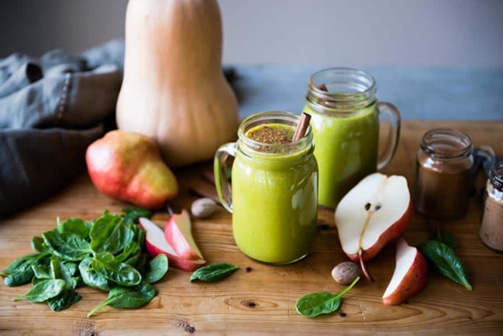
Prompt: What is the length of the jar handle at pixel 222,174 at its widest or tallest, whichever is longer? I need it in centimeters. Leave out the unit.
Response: 6.4

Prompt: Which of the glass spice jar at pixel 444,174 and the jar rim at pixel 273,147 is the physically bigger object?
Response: glass spice jar

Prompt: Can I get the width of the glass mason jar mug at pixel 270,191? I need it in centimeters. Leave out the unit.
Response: 8.8

